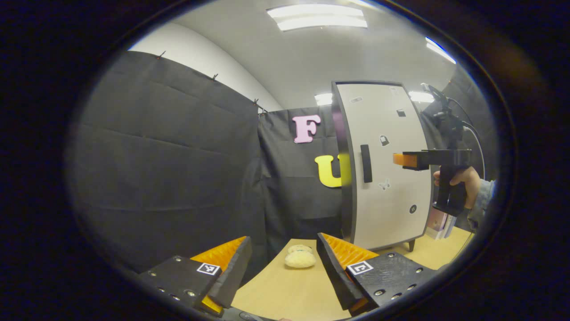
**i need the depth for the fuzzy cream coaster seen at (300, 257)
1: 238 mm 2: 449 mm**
2

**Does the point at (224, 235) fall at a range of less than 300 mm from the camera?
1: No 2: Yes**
1

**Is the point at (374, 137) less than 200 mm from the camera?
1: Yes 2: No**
2

